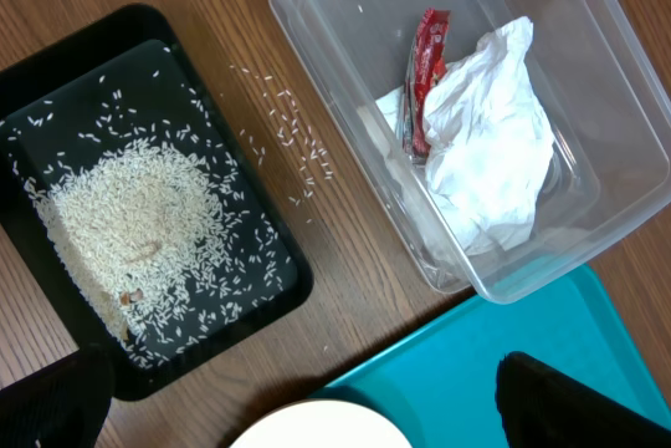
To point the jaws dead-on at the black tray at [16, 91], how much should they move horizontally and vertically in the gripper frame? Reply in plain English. 0.239 m left and 0.027 m up should do it.
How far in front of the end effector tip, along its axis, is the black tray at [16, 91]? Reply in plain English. About 0.271 m, forward only.
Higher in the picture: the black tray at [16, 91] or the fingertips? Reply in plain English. The black tray at [16, 91] is higher in the picture.
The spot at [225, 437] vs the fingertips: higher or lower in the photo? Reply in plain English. The spot at [225, 437] is lower in the photo.
